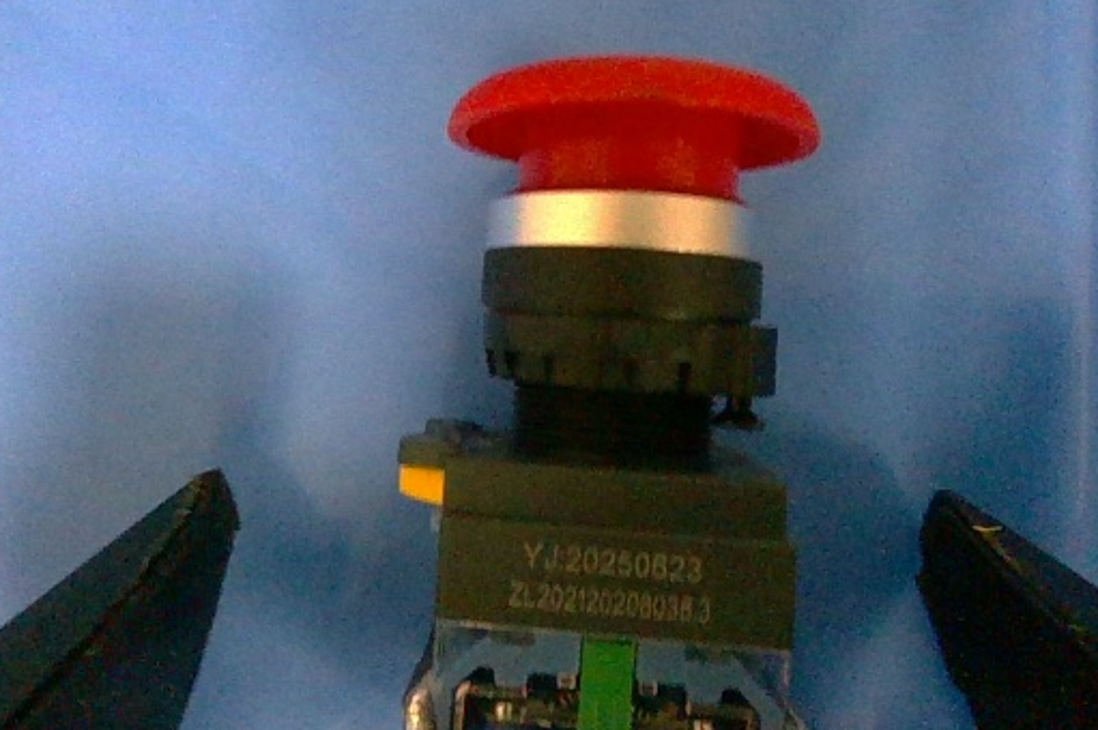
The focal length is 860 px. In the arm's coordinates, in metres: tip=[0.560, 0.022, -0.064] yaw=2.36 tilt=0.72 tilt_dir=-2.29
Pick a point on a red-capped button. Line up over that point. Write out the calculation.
Red-capped button: pixel (634, 129)
Spot straight below the gripper: (560, 482)
Error right in the picture: about 0.006 m
Error up in the picture: about 0.033 m
Picture right, in the arm's axes = (cos(yaw), sin(yaw)) = (cos(2.36), sin(2.36)) = (-0.710, 0.704)
Picture up, in the arm's axes = (-sin(yaw), cos(yaw)) = (-0.704, -0.710)
Move = error right * picture right + error up * picture up = 0.006 * (-0.710, 0.704) + 0.033 * (-0.704, -0.710) = (-0.027, -0.019) m
New position = tip + move = (0.560, 0.022) + (-0.027, -0.019) = (0.533, 0.003) m
Length of the move = sqrt((-0.027)^2 + (-0.019)^2) = 0.033 m
Lined up already (within 0.02 m)? 0.033 >= 0.02, so no
